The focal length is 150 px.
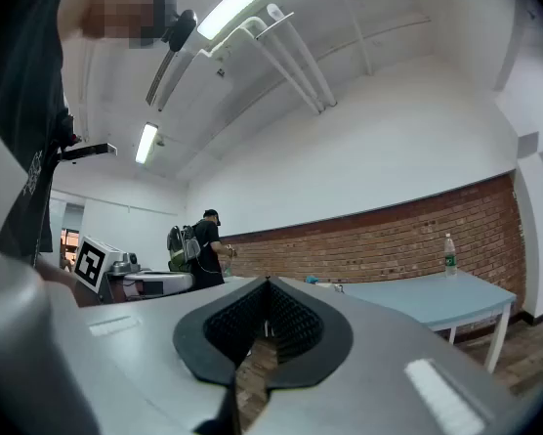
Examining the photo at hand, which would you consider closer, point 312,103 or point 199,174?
point 312,103

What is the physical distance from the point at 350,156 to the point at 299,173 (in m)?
0.565

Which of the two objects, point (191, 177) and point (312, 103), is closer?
point (312, 103)

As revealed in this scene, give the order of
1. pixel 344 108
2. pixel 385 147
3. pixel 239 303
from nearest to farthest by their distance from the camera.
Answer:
pixel 239 303, pixel 385 147, pixel 344 108

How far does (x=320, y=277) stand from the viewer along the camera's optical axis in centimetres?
141.2

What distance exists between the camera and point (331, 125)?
1423mm

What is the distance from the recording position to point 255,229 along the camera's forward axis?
1931 millimetres

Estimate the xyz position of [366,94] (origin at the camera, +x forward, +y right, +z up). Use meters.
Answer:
(1.173, 1.039, 1.333)

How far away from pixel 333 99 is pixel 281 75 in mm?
708

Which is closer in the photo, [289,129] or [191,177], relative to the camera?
[289,129]

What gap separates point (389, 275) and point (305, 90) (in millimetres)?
1984

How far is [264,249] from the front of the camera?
1.940 metres

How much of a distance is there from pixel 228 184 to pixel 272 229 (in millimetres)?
1308

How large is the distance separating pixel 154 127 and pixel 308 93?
6.943 feet

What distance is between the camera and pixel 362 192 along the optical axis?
3.819ft

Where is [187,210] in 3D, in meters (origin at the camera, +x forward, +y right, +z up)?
(3.663, -2.248, 0.176)

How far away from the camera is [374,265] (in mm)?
1121

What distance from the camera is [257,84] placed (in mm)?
1559

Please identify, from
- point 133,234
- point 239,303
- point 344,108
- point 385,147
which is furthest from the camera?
point 133,234

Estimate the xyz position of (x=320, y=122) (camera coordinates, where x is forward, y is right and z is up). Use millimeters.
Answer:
(1514, 575, 1101)

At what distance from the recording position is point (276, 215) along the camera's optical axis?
1.735m

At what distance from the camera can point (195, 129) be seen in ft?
7.197

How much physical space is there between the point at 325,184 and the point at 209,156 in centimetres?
254.8
